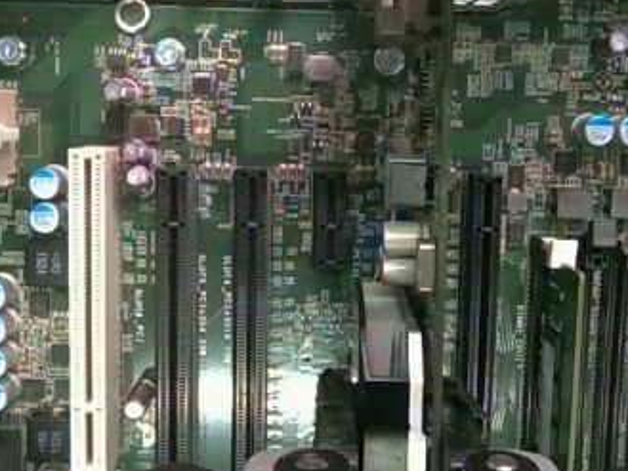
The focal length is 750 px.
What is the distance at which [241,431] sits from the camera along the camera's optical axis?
214 mm

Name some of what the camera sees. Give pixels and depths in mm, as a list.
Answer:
- gpu (392, 365): 138 mm

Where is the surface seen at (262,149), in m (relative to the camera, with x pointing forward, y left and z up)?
(0.203, 0.014, 0.023)

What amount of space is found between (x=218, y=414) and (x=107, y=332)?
0.126ft

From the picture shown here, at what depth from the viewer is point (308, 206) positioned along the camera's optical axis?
8.08 inches

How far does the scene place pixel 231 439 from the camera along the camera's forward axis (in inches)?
8.44

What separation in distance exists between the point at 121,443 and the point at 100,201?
0.068 meters

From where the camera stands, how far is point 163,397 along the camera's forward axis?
21.2cm

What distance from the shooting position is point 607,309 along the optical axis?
20.6 centimetres

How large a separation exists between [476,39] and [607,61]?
0.037 metres

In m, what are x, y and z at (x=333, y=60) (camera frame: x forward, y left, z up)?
(0.199, -0.005, 0.047)

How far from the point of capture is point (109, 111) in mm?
201

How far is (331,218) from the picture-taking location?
0.202 meters

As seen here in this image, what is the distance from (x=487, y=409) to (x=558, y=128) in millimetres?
80

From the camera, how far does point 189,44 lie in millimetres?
198
